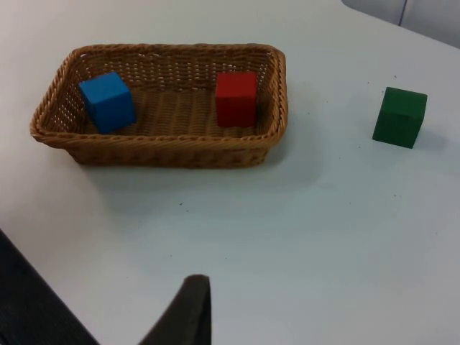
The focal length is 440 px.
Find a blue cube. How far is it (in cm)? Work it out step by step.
Position in the image: (108, 97)
Opposite edges: (100, 75), (117, 129)
Span in pixels = sqrt((117 - 100)**2 + (129 - 75)**2) = 57 px
Real span ~ 7.0 cm
Depth = focal length * real span / span in pixels = 440 * 7.0 / 57 = 54.0 cm
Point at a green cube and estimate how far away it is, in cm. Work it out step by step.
Position in the image: (401, 115)
Opposite edges: (393, 143), (408, 91)
Span in pixels = sqrt((408 - 393)**2 + (143 - 91)**2) = 54 px
Real span ~ 6.6 cm
Depth = focal length * real span / span in pixels = 440 * 6.6 / 54 = 53.8 cm
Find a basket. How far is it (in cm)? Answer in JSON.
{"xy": [173, 95], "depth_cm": 62.2}
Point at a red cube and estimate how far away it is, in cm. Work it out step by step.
Position in the image: (237, 88)
Opposite edges: (236, 72), (236, 126)
Span in pixels = 126 - 72 = 54 px
Real span ~ 6.6 cm
Depth = focal length * real span / span in pixels = 440 * 6.6 / 54 = 53.8 cm
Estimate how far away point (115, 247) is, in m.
0.464
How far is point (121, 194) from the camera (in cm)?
51.2
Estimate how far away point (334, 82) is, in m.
0.647
